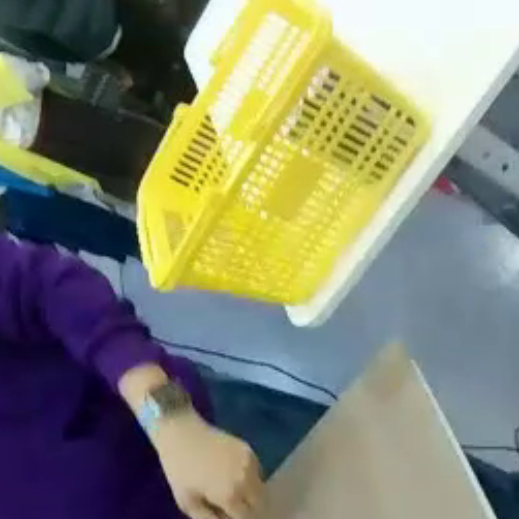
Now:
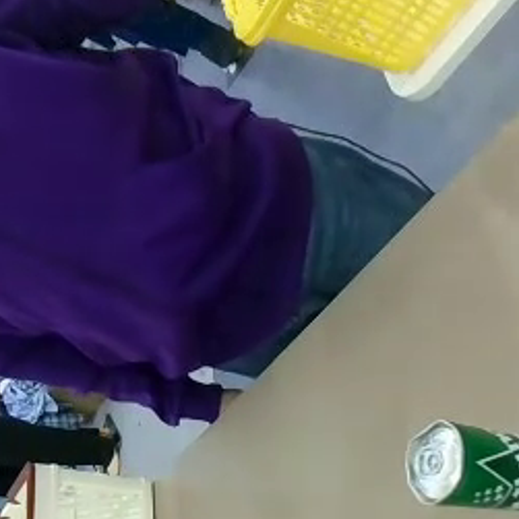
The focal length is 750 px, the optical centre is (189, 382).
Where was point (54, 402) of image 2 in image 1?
out of view
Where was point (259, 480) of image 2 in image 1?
out of view
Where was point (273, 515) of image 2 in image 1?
out of view
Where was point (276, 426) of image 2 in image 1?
out of view
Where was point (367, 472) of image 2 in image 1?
out of view
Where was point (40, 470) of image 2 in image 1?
out of view
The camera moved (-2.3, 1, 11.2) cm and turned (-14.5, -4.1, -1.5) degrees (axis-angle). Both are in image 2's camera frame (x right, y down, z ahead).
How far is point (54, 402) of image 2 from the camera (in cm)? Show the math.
Same point in image 1: out of view, so can't triangulate
Depth by eye ≈ 402.5 cm
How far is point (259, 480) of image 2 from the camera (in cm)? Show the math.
Same point in image 1: out of view, so can't triangulate
Depth by eye ≈ 90.4 cm
